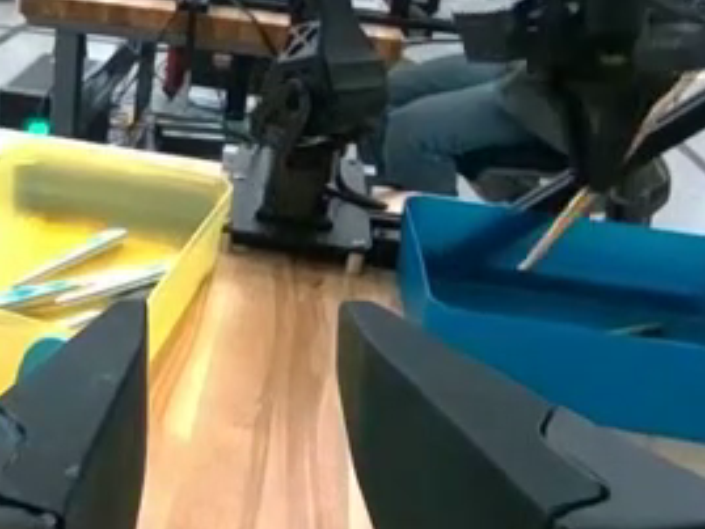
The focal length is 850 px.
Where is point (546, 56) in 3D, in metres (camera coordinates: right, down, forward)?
(0.108, -0.119, 0.505)

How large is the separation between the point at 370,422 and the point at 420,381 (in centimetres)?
1.4

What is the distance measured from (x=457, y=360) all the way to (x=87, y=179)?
641 millimetres

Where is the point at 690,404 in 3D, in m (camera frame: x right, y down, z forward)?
(0.195, 0.081, 0.560)

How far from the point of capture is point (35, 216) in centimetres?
67.7

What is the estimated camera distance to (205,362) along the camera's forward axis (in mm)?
542

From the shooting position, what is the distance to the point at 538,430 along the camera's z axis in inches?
3.00

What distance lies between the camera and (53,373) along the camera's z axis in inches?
3.07

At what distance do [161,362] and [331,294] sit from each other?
0.549ft

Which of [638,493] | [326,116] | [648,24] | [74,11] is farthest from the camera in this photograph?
[74,11]

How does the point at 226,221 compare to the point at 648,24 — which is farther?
the point at 226,221

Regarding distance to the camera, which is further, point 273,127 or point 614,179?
point 273,127

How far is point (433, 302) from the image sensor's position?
20.84 inches

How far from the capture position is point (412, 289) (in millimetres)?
610

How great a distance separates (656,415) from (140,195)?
0.40m

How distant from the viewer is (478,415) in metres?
0.08

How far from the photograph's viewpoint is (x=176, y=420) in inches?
19.03

